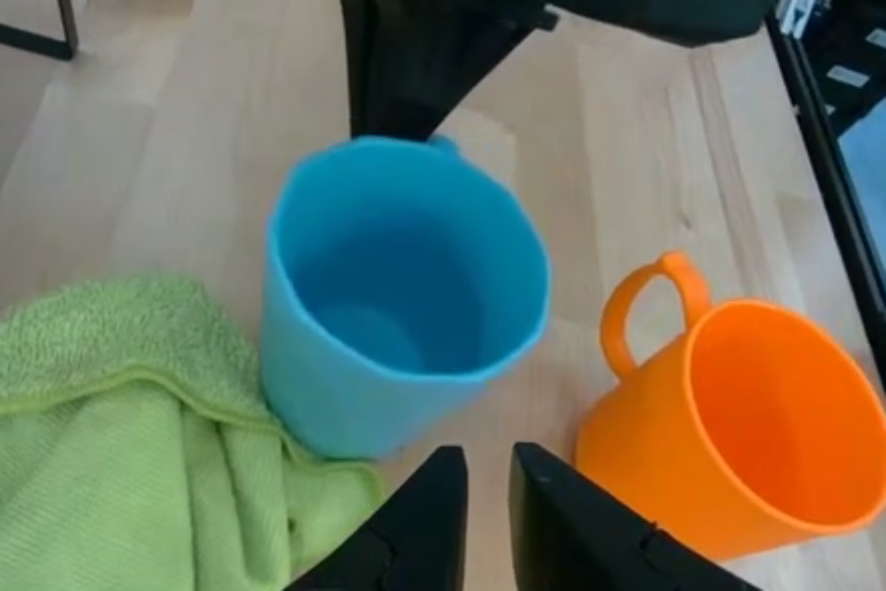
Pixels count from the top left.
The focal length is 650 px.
Query: What horizontal direction, left or right, takes the small orange handled mug at <736, 443> to the cloth at <53, 455> in this picture?
Result: Left.
Query: From the light blue mug at <406, 260>, which vertical direction in the image leads to the cloth at <53, 455>? Say up or down.
Result: Down.
Query: With respect to the small orange handled mug at <736, 443>, what is the relative position of the light blue mug at <406, 260> along the camera's left/right, up/down and forward/back axes? A rough figure will do.
Result: Left 141 millimetres, up 72 millimetres, back 42 millimetres.
